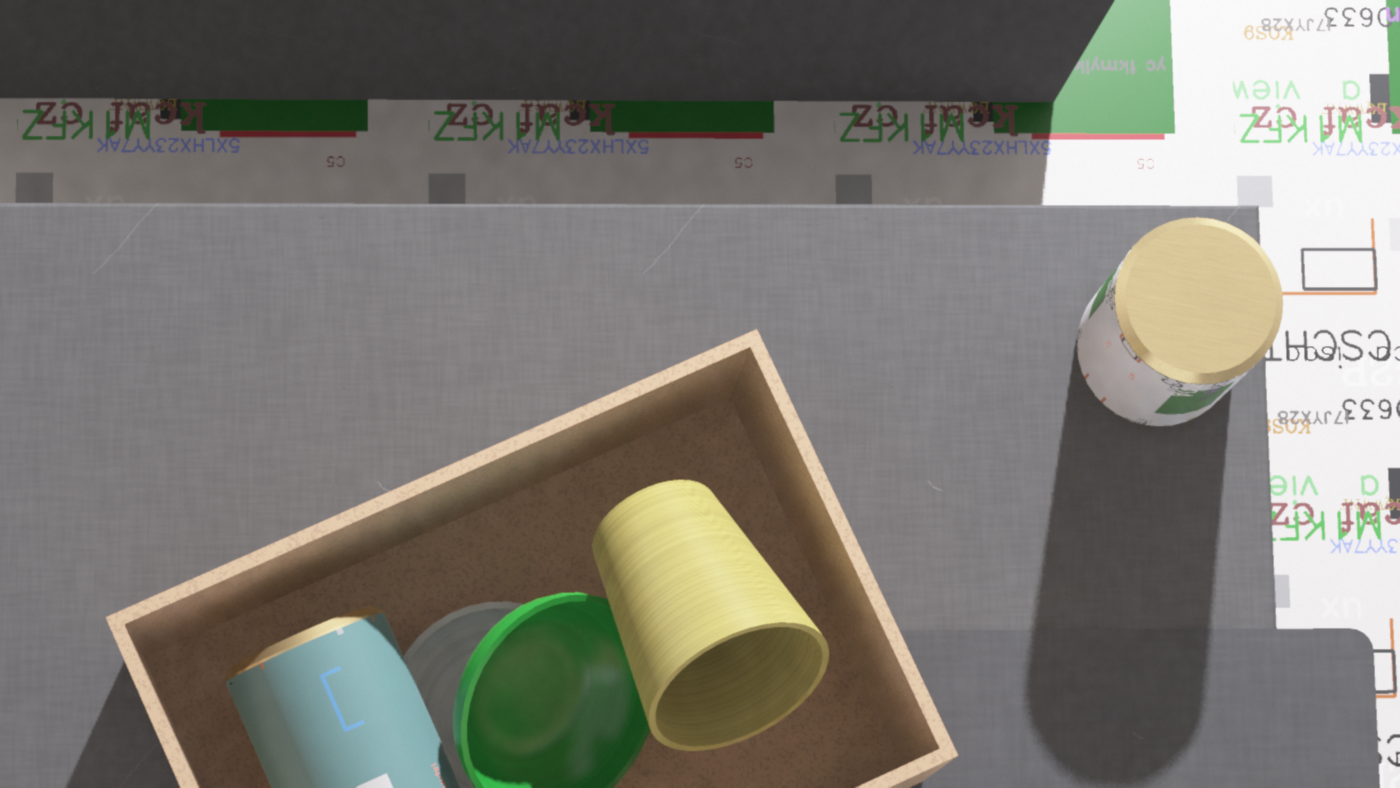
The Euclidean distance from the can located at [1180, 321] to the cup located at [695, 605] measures 0.25m.
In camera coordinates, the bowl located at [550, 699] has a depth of 1.71m.
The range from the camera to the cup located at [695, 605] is 1.61m.
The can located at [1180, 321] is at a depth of 1.69m.
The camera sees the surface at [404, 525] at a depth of 1.71m.
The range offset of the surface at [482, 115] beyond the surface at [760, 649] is 0.78m.
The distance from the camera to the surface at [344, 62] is 2.37m.
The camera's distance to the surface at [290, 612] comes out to 1.75m.
